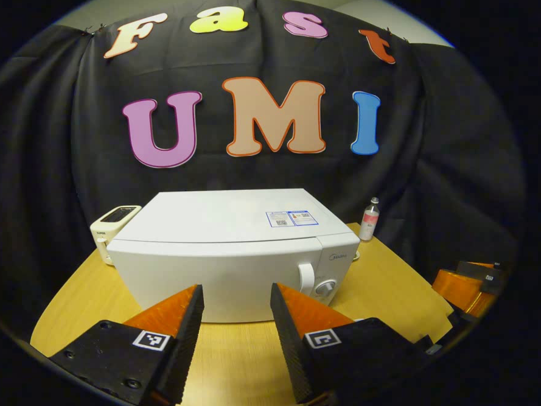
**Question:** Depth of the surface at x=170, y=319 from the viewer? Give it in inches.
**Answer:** 3.3 inches.

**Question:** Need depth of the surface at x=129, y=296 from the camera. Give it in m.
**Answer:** 0.352 meters.

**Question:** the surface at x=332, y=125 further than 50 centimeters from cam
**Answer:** Yes.

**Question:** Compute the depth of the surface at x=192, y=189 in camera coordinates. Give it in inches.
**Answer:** 25.6 inches.

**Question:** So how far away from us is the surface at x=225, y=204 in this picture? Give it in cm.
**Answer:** 40.0 centimeters.

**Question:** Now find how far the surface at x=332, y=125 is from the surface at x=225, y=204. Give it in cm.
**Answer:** 50.4 centimeters.

